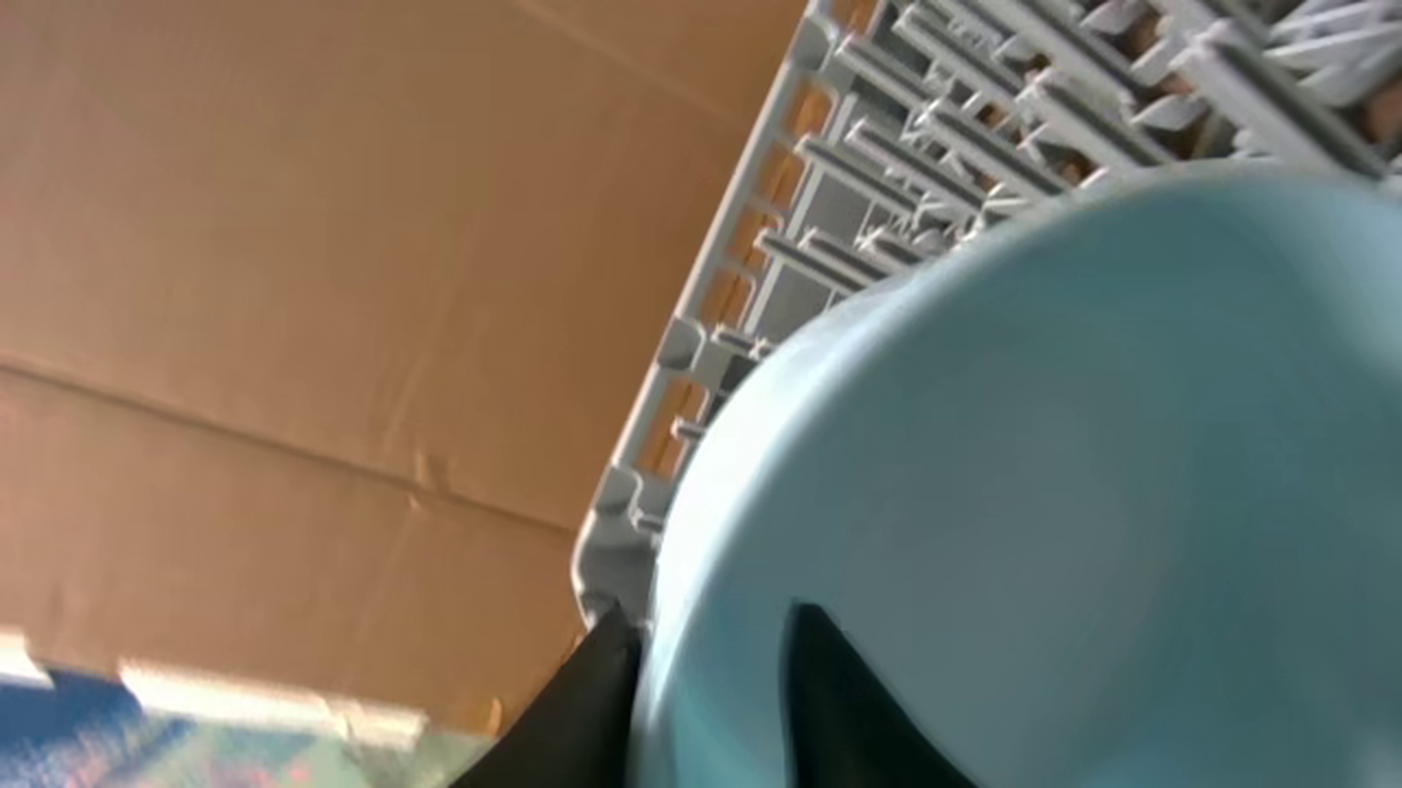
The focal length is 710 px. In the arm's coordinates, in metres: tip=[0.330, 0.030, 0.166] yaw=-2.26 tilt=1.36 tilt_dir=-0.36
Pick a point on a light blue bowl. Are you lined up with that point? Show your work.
Light blue bowl: pixel (1024, 526)
Where the gripper would land if lowered straight down: (1065, 740)
Error right in the image ≈ 0.019 m (as if seen from straight overhead; perspective puts the point's pixel left of the landing spot)
Error up in the image ≈ 0.027 m
Image right, in the arm's axes = (cos(yaw), sin(yaw)) = (cos(-2.26), sin(-2.26)) = (-0.636, -0.772)
Image up, in the arm's axes = (-sin(yaw), cos(yaw)) = (0.772, -0.636)
Move = error right × image right + error up × image up = 0.019 × (-0.636, -0.772) + 0.027 × (0.772, -0.636) = (0.009, -0.032) m
New position = tip + move = (0.330, 0.030) + (0.009, -0.032) = (0.339, -0.002) m
Length of the move = √(0.009² + (-0.032)²) = 0.033 m
Lined up (within 0.02 m)? 0.033 ≥ 0.02, so no
